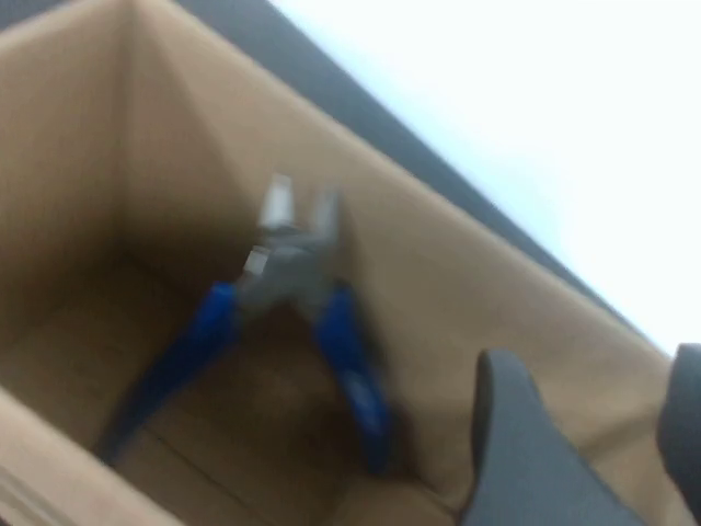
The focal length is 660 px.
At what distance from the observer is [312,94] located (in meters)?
0.418

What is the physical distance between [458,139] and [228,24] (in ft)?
0.548

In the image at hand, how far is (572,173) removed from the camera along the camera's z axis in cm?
37.1

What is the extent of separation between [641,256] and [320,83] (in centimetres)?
21.8

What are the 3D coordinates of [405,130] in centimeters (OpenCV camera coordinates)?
(3.6, -9.2, 41.9)

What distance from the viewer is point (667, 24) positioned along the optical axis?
305mm

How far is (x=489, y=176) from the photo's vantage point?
15.76 inches

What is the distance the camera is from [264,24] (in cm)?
44.2

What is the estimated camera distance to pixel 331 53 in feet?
1.417

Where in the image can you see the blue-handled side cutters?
[287,287]

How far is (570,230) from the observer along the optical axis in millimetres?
381

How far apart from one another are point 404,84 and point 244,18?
11.9 cm

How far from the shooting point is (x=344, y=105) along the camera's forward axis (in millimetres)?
418

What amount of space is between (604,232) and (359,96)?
0.171 m

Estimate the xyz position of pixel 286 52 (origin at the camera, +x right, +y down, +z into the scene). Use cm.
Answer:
(-4.0, -14.6, 43.4)
